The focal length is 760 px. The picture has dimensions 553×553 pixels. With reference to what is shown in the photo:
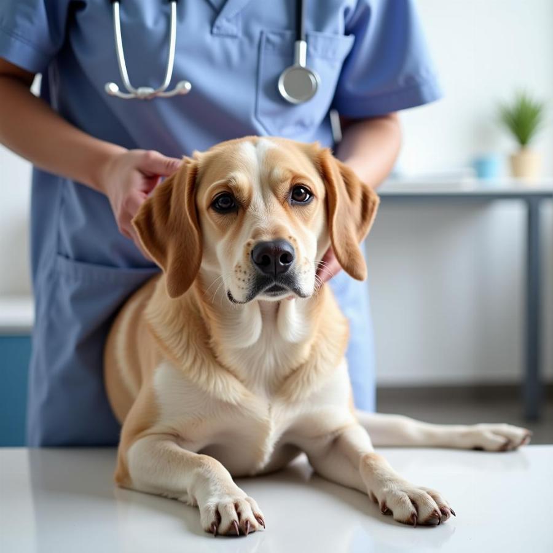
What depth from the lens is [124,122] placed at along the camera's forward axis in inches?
46.7

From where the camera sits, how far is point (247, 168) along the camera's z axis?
3.29ft

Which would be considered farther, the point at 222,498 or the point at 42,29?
the point at 42,29

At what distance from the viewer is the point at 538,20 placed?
3945mm

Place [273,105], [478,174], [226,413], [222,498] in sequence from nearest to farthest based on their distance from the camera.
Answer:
[222,498], [226,413], [273,105], [478,174]

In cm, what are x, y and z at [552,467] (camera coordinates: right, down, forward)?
(36, 25, 99)

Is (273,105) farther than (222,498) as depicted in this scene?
Yes

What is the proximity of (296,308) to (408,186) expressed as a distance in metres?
2.30

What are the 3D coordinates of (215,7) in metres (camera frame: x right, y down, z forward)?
(-0.09, -0.41, 1.16)

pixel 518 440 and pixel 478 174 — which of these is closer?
pixel 518 440

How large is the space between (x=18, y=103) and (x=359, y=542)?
0.85m

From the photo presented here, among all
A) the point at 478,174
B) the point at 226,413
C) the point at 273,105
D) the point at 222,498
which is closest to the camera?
the point at 222,498

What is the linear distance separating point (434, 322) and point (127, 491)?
3176mm

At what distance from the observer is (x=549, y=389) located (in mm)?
4016

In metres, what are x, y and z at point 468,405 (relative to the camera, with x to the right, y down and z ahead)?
(0.95, 0.64, 3.77)

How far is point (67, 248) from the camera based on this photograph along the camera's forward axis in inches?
49.2

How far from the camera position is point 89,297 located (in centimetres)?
123

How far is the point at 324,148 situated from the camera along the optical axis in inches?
42.4

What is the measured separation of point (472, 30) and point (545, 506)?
351 centimetres

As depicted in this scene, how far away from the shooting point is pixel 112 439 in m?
1.28

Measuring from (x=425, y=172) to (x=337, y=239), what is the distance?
3.02m

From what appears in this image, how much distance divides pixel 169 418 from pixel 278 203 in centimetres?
31

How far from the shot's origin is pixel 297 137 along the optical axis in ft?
4.05
